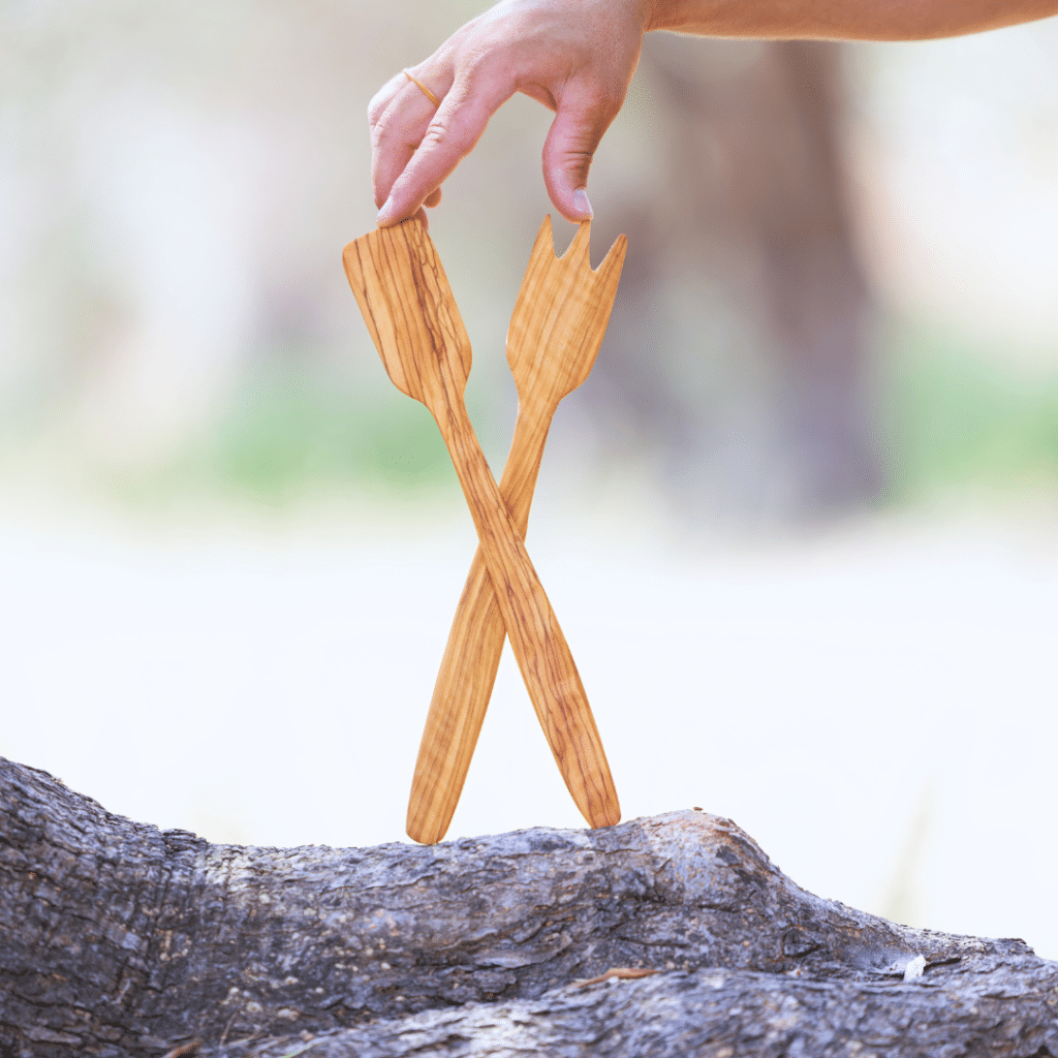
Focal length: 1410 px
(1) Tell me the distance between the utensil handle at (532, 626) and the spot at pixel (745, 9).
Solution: 32.7 centimetres
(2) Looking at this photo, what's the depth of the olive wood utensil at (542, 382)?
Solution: 65.5 centimetres
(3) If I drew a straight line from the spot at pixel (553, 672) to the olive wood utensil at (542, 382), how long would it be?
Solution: 13.4 centimetres
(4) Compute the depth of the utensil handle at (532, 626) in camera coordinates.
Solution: 64.7 centimetres
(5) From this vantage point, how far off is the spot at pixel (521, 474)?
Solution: 65.9 centimetres
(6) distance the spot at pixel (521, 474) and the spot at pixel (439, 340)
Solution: 7.3 centimetres
